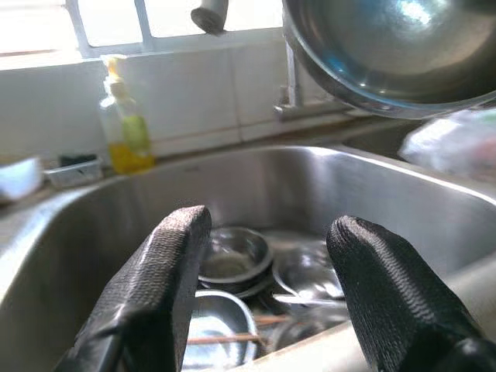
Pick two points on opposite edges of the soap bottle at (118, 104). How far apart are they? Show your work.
Actual size ≈ 19.4 cm
Opposite edges: (106, 55), (136, 172)
Apparent size = sqrt((136 - 106)^2 + (172 - 55)^2) = 121 px
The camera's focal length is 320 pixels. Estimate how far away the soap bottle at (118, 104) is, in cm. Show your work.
Depth = focal length * actual size / apparent size = 320 * 19.4 / 121 = 51.3 cm
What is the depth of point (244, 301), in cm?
49.9
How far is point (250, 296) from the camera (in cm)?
50.0
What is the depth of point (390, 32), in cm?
19.1
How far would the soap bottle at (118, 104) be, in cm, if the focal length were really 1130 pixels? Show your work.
Depth = focal length * actual size / apparent size = 1130 * 19.4 / 121 = 181.2 cm
